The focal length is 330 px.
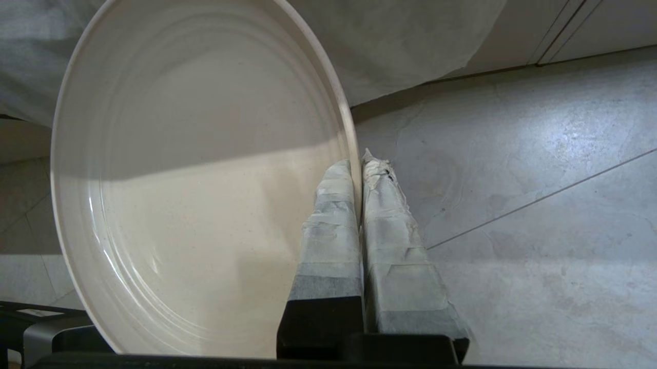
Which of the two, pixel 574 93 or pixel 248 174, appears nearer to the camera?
pixel 248 174

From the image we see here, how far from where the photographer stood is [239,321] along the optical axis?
0.180m

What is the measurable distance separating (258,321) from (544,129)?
0.607 m

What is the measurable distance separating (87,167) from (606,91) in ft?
2.337

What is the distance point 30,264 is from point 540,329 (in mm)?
1567

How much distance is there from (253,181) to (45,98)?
40.5 cm

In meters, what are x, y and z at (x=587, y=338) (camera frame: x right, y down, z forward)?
(0.450, 0.263, 0.575)

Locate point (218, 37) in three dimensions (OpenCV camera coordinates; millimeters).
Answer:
(-58, -78, 171)

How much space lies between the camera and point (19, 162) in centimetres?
115.4

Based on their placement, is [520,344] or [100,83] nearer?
[100,83]

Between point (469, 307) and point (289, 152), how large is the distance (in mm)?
611

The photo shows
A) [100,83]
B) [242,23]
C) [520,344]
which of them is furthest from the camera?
[520,344]

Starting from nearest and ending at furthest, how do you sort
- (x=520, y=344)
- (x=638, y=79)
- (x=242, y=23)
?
(x=242, y=23) → (x=638, y=79) → (x=520, y=344)

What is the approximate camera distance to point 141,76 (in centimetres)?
19.0

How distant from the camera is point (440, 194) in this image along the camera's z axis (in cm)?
65.3

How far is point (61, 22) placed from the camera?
33.5 cm

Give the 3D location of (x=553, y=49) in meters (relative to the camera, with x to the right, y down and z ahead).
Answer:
(0.315, -0.196, 0.465)

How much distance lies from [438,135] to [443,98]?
7.1cm

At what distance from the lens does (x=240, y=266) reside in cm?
18.5

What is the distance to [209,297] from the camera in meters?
0.190

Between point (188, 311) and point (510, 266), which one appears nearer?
point (188, 311)

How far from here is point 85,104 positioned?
192 millimetres

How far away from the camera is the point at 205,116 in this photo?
0.610ft
